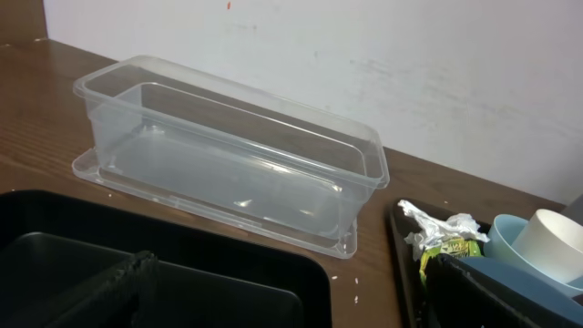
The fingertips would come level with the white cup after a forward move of 19.0 cm.
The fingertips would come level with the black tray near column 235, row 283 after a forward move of 11.9 cm.
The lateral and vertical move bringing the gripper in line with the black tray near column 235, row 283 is 5.2 cm left and 13.9 cm down.
